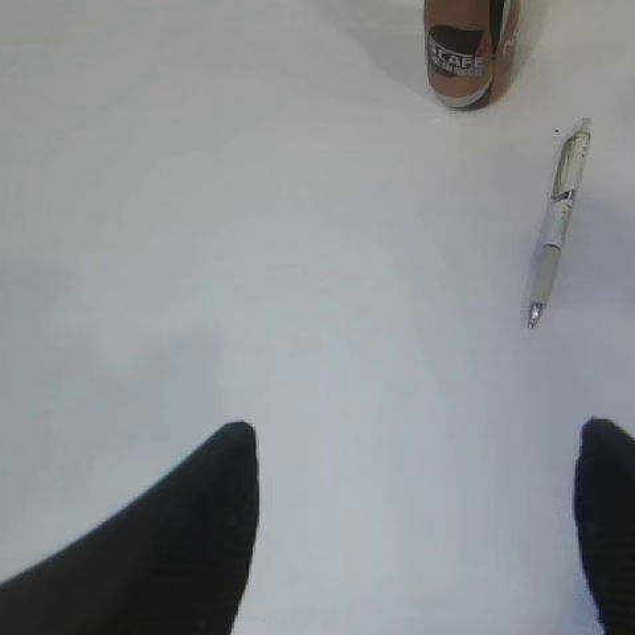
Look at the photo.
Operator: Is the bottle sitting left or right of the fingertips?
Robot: right
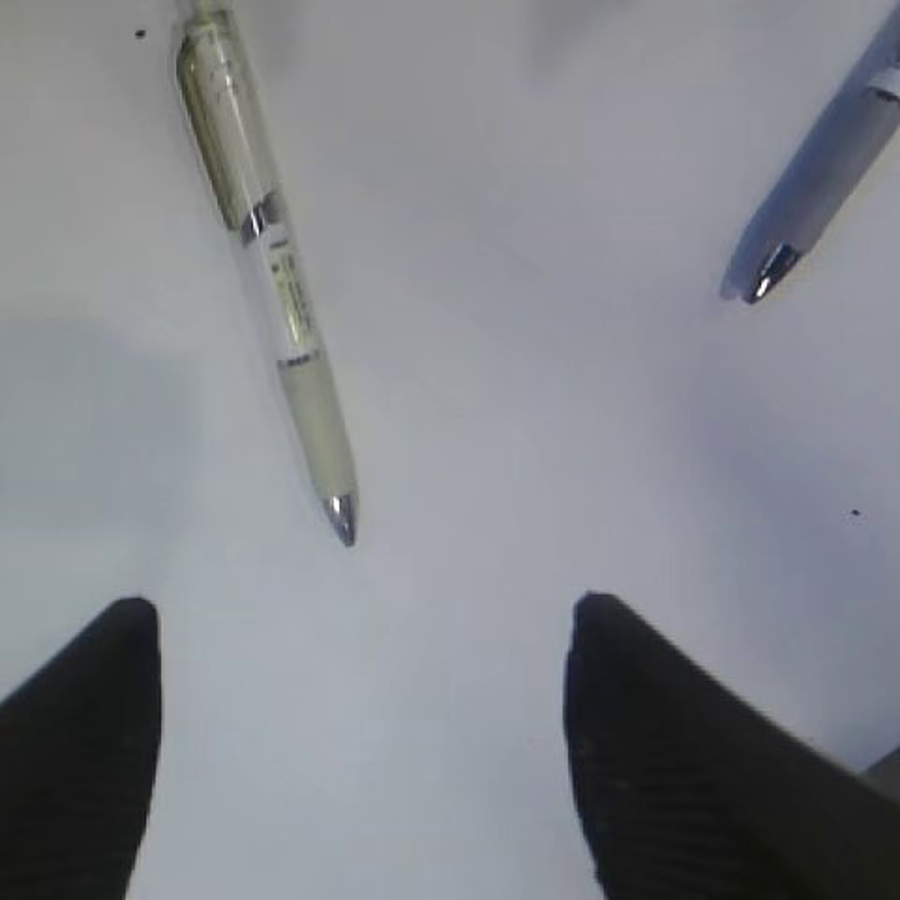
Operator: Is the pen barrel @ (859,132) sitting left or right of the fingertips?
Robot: right
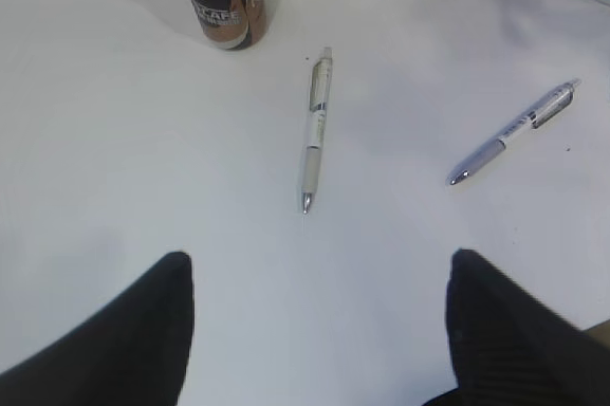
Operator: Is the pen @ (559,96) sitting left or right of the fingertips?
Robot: right
